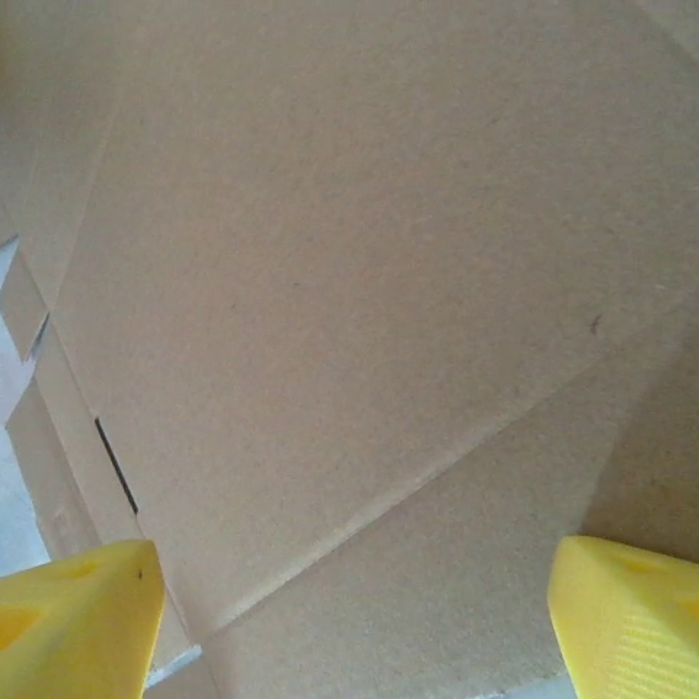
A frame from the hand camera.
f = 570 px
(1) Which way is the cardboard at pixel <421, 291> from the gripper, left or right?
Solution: right
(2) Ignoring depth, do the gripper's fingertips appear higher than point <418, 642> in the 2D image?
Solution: yes
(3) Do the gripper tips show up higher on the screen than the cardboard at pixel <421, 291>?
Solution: no
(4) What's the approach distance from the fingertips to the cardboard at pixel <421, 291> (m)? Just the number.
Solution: 0.030
